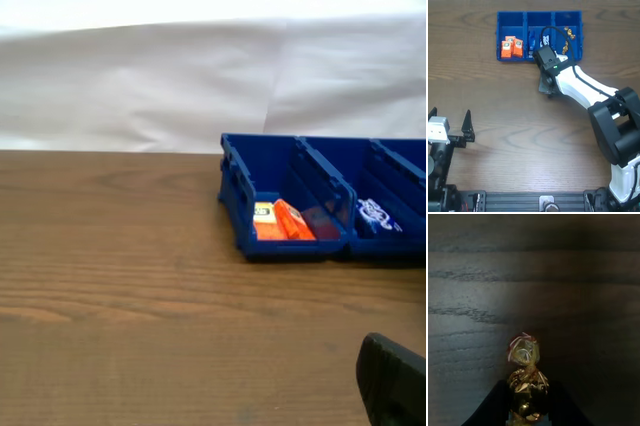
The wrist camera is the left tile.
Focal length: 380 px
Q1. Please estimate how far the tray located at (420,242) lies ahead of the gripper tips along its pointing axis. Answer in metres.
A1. About 0.280 metres, forward only.

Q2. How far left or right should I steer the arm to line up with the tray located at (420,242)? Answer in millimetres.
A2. It's 243 millimetres right.

